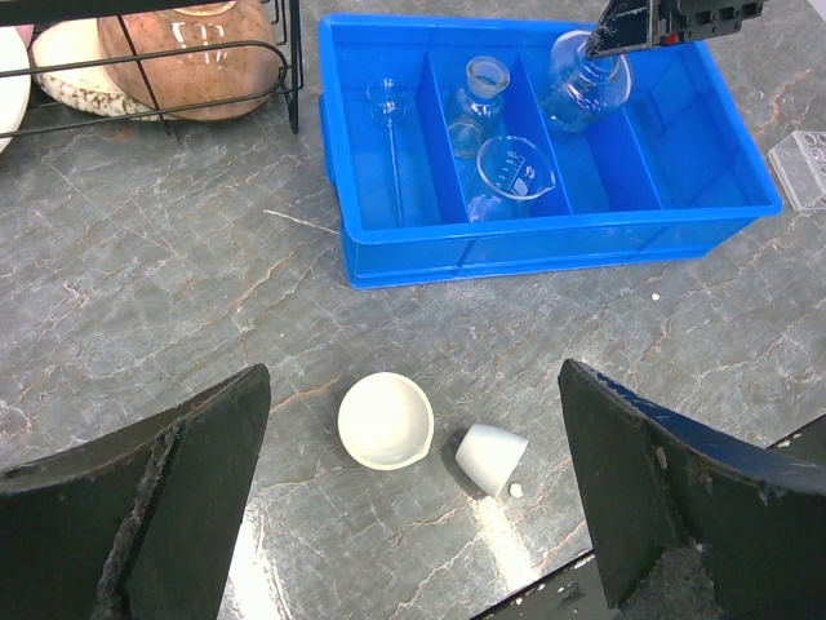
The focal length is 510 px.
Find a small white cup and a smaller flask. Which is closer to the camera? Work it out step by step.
Small white cup: pixel (491, 459), depth ≈ 33.0 cm
Smaller flask: pixel (480, 110), depth ≈ 40.8 cm
Compare the depths: 33.0 < 40.8
Answer: small white cup
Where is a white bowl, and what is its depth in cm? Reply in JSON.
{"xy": [385, 420], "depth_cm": 35.0}
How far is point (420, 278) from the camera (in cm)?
39.4
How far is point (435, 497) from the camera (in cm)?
35.2
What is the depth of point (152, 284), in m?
0.368
